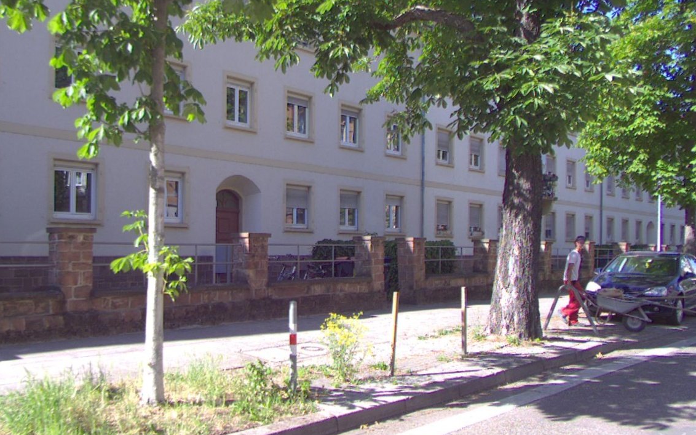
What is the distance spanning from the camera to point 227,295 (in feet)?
35.0

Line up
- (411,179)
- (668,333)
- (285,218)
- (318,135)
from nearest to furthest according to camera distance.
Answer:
(668,333) < (285,218) < (318,135) < (411,179)

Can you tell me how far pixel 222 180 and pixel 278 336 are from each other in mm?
9815

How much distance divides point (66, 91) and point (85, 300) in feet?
14.4

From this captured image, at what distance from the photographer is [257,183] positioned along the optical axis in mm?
19270

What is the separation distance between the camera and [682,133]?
18036 millimetres

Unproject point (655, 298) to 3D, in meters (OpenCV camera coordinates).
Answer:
(6.05, 1.58, 13.36)

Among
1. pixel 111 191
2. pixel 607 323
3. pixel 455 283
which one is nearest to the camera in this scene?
pixel 607 323

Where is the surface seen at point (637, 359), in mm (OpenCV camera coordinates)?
(3919, 1891, 9118)

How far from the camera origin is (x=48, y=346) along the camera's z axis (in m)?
7.61

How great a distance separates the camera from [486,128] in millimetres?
9234

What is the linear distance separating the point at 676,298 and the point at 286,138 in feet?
38.2

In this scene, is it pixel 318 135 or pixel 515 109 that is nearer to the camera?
pixel 515 109

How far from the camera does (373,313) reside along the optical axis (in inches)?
487

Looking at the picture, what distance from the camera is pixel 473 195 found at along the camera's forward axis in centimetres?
2934

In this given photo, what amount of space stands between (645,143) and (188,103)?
53.0 ft

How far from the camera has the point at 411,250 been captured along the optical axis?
15.2 m

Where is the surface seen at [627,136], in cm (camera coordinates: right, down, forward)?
(862, -243, 2107)

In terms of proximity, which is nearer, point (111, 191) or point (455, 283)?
point (111, 191)

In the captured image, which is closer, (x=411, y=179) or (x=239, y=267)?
(x=239, y=267)

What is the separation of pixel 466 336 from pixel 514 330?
0.68m

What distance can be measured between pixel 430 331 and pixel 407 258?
208 inches

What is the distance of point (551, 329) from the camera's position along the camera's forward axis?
1178 centimetres
